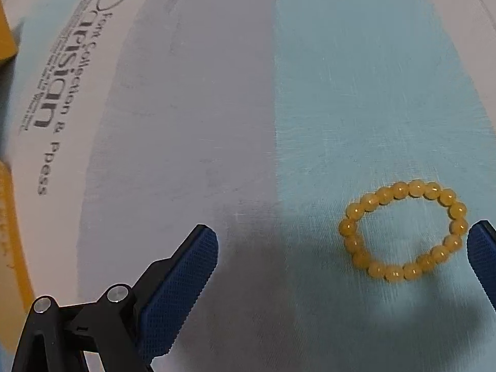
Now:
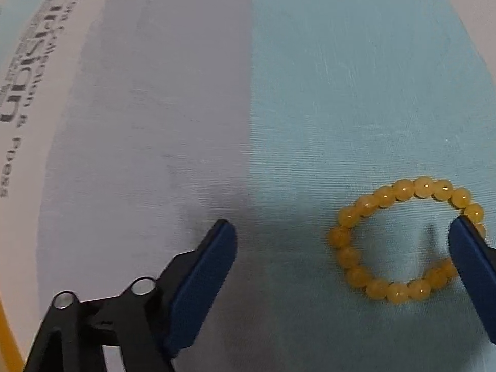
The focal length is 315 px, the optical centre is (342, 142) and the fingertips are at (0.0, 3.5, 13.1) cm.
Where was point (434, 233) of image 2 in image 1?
[425, 226]
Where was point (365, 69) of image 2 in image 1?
[369, 88]
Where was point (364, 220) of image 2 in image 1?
[367, 214]
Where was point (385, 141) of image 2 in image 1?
[384, 149]
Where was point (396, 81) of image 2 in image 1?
[394, 98]
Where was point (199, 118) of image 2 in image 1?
[230, 129]
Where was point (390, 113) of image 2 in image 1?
[389, 126]
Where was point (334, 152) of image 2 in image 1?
[344, 158]
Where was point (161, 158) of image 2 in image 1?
[197, 161]
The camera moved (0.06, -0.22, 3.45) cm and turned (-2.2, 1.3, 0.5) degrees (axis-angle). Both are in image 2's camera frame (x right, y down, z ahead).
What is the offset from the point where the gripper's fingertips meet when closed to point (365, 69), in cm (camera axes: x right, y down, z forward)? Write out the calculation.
Match in image 1: (369, 88)
Lens distortion: small
Without the rotation = (369, 88) rotated by (2.2, -1.3, -0.5) degrees = (361, 75)
Disparity in y = 75 − 69 = 6 px, too small to triangulate
Depth ≈ 17.4 cm
Right of the camera = (x − centre x) × depth ÷ focal length = (365 − 342) × 17.4 ÷ 315 = 1.3 cm
Down from the camera = (y − centre y) × depth ÷ focal length = (69 − 142) × 17.4 ÷ 315 = -4.0 cm
From the fingertips = (right, down, depth) − fingertips = (1.3, -4.0, 17.4) − (0.0, 3.5, 13.1) = (1.3, -7.5, 4.3) cm
Between the fingers? no
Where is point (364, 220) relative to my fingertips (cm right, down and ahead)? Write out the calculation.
Match in image 1: (367, 214)
Lens distortion: small
Without the rotation = (367, 214) rotated by (2.2, -1.3, -0.5) degrees = (360, 201)
Disparity in y = 201 − 220 = -19 px
Pixels from centre = 201 − 142 = 59 px
Depth = (focal length × move down − pixels from centre × move ahead) ÷ disparity = (315 × (-0.22) − 59 × 3.45) ÷ (-19) = (-69.3 − 203.55) ÷ (-19) = -272.85 ÷ (-19) = 14.4 cm
Right of the camera = (x − centre x) × depth ÷ focal length = (364 − 342) × 14.4 ÷ 315 = 1.0 cm
Down from the camera = (y − centre y) × depth ÷ focal length = (220 − 142) × 14.4 ÷ 315 = 3.6 cm
From the fingertips = (right, down, depth) − fingertips = (1.0, 3.6, 14.4) − (0.0, 3.5, 13.1) = (1.0, 0.1, 1.3) cm
Between the fingers? maybe
